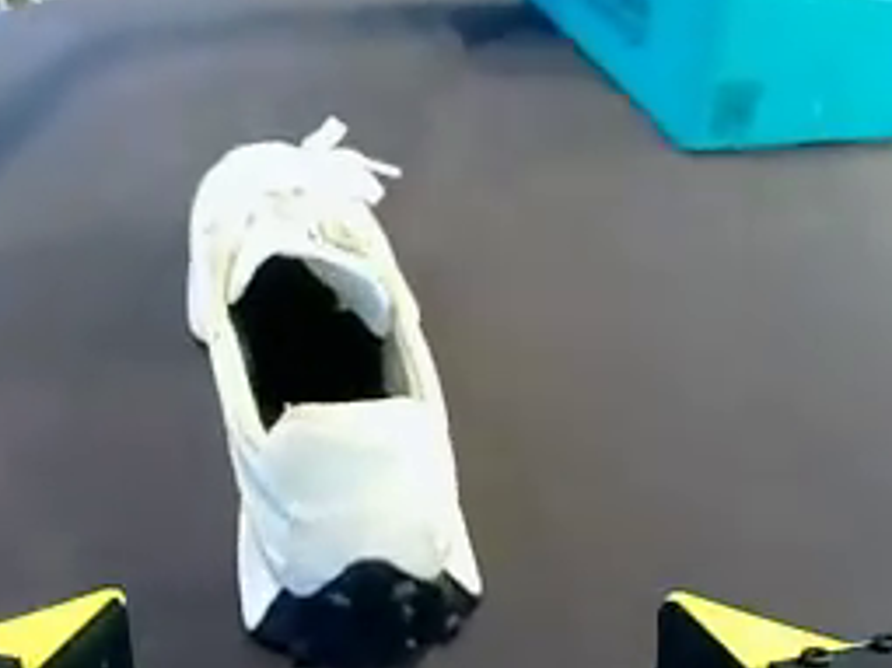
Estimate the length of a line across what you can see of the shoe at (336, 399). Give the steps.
Actual span ~ 7.4 cm
Edges: (227, 422), (439, 379)
Apparent span = sqrt((439 - 227)**2 + (422 - 379)**2) = 216 px
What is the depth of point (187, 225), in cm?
45.3
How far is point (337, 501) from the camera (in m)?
0.20
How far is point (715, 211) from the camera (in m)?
0.46
